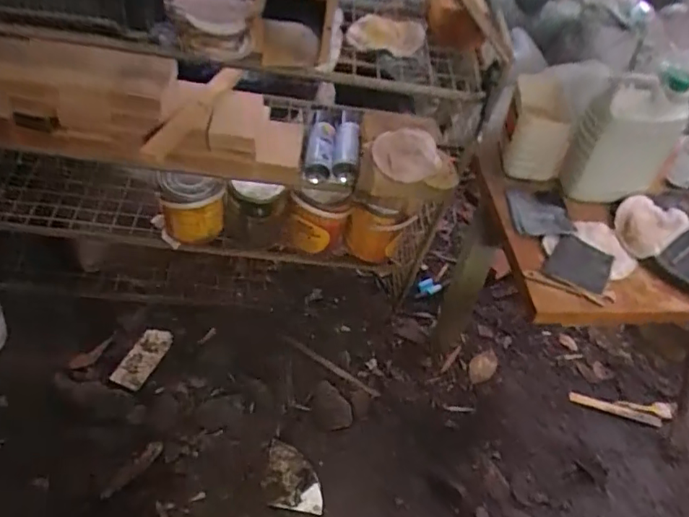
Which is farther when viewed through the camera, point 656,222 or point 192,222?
point 192,222

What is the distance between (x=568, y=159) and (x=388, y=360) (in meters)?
0.937

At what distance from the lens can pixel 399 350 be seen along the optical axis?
1.848m

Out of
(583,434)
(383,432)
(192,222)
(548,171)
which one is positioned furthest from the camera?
(583,434)

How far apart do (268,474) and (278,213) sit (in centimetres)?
73.0

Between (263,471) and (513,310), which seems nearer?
(263,471)

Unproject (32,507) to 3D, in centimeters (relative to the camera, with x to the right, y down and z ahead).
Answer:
(-81.8, 65.3, 142.4)

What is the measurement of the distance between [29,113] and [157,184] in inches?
13.20

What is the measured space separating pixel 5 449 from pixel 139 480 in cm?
41.6

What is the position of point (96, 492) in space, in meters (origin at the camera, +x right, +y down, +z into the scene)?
(-0.660, 0.623, 1.447)

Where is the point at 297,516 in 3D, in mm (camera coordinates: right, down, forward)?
(-126, 687, 1448)

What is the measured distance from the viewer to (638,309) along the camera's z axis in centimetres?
105.7

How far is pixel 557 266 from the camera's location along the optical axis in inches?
42.08

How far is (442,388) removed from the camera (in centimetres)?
185.3

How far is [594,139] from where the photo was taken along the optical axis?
43.12 inches

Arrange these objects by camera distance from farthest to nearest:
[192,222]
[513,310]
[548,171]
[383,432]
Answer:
[513,310]
[383,432]
[192,222]
[548,171]

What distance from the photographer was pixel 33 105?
128.9cm

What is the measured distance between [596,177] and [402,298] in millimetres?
962

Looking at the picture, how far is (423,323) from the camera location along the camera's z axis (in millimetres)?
2069

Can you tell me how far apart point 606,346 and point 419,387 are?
0.777 m

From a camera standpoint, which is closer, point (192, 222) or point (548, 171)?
point (548, 171)

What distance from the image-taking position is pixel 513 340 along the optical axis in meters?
2.011

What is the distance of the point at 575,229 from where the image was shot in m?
1.136
